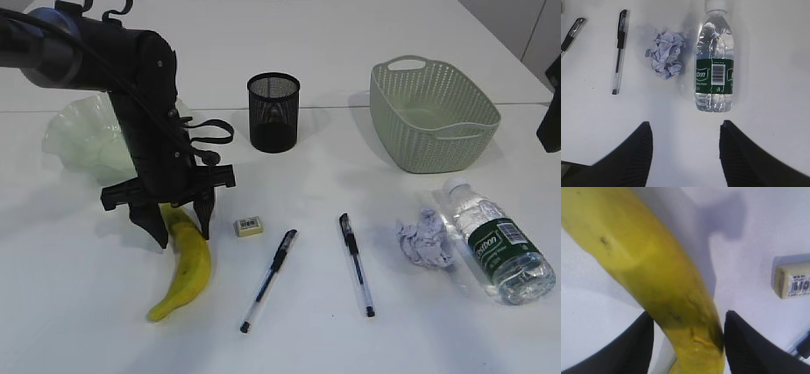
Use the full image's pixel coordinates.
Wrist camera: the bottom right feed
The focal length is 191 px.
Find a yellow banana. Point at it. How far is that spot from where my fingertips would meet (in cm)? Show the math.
Where the fingertips would meet: pixel (689, 324), depth: about 12.0 cm
Yellow banana: pixel (658, 273), depth: about 8.2 cm
Forward = object depth - fingertip depth = 8.2 - 12.0 = -3.8 cm
Right of the fingertips: about -1.4 cm
Down from the fingertips: about -3.2 cm
Straight-line distance = sqrt(forward^2 + right^2 + down^2) = sqrt((-3.8)^2 + (-1.4)^2 + (-3.2)^2) = 5.2 cm
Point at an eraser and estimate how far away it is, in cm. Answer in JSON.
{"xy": [792, 280], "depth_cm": 12.3}
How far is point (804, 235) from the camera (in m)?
0.122
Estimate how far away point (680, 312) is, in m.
0.089
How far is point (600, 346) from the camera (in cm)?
14.7
